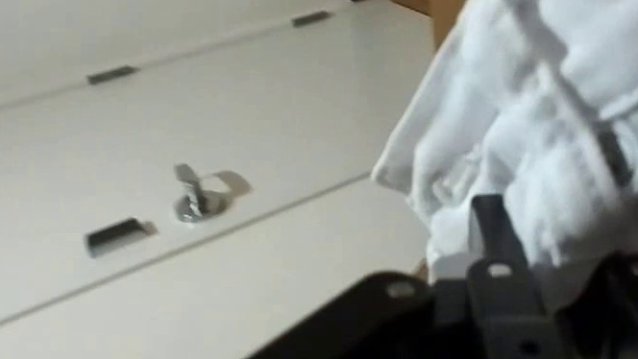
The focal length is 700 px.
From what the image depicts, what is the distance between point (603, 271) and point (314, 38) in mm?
1945

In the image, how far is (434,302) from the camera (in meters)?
0.124

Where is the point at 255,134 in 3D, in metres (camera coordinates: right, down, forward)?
(-0.135, -0.098, 1.565)

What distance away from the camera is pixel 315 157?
1.438m

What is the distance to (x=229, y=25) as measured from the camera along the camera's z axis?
2081 mm

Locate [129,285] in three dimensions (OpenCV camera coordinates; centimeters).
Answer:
(-30.2, 17.1, 118.7)

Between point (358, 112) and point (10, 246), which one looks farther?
point (358, 112)

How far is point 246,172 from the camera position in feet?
4.693

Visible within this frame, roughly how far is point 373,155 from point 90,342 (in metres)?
0.610

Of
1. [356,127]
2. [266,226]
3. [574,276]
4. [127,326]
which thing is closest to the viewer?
[574,276]

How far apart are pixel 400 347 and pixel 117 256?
1200mm

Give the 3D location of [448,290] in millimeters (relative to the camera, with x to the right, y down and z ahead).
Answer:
(24, 20, 128)

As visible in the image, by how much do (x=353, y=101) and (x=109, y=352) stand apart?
809mm

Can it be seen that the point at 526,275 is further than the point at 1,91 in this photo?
No

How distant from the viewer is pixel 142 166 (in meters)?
1.523

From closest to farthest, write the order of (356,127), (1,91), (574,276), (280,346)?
(280,346) → (574,276) → (356,127) → (1,91)

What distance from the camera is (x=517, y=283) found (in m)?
0.121

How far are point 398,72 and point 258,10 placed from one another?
569mm

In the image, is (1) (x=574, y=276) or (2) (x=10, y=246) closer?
(1) (x=574, y=276)

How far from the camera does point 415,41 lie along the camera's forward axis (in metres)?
1.900

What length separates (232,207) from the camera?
1328 millimetres

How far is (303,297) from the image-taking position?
1080 millimetres

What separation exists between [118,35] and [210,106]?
41.6 cm
